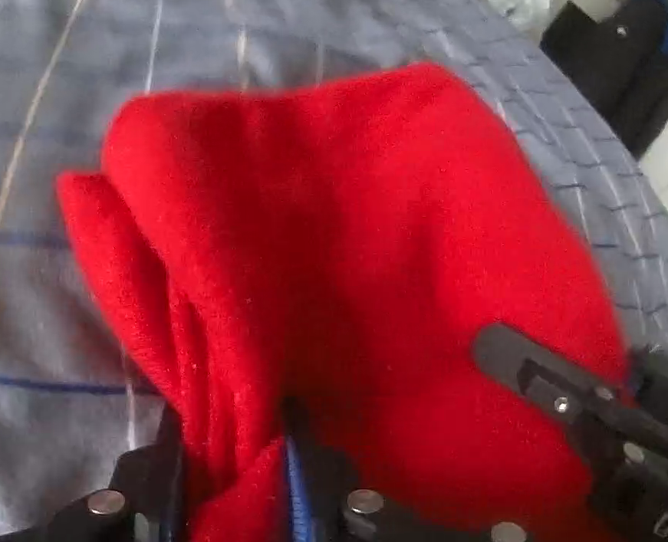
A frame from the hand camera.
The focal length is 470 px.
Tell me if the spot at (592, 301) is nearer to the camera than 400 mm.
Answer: yes
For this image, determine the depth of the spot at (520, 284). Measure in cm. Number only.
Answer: 17.4
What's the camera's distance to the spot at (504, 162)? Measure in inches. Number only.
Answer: 7.9
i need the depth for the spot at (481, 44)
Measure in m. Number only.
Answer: 0.491
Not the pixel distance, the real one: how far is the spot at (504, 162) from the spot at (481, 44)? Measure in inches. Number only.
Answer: 14.7
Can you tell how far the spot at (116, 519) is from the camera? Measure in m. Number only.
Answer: 0.065
